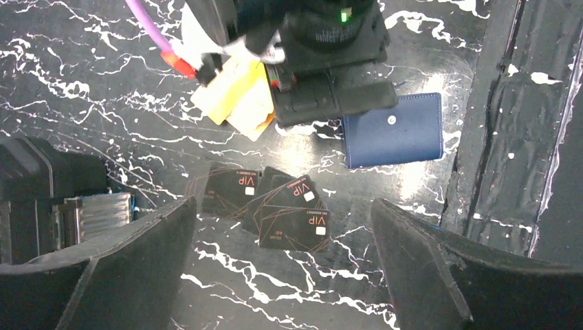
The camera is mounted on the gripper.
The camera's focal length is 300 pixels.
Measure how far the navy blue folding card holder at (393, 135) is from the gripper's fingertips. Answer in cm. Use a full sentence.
From the end effector fingertips to the navy blue folding card holder at (393, 135) it is 22.6 cm.
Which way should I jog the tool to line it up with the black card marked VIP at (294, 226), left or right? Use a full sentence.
To reach the black card marked VIP at (294, 226), the hand has to go right.
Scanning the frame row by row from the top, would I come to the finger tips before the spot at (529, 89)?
No.
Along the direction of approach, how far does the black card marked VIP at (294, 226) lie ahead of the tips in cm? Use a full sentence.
The approach-axis offset between the TCP and the black card marked VIP at (294, 226) is 9.9 cm.
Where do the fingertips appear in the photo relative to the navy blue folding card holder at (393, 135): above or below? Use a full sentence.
In the photo, the fingertips are below the navy blue folding card holder at (393, 135).
